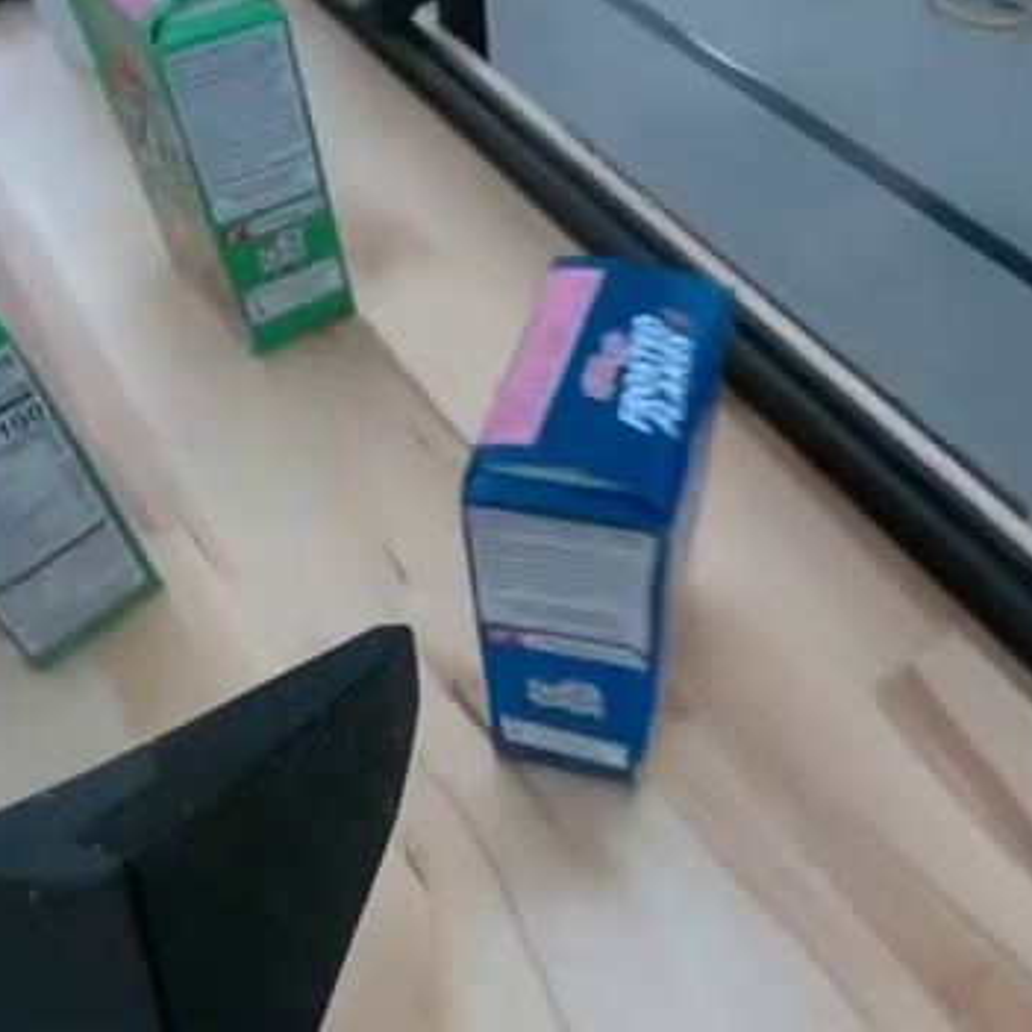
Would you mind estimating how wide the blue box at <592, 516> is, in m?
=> About 0.043 metres
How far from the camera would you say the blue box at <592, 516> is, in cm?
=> About 17.7 centimetres
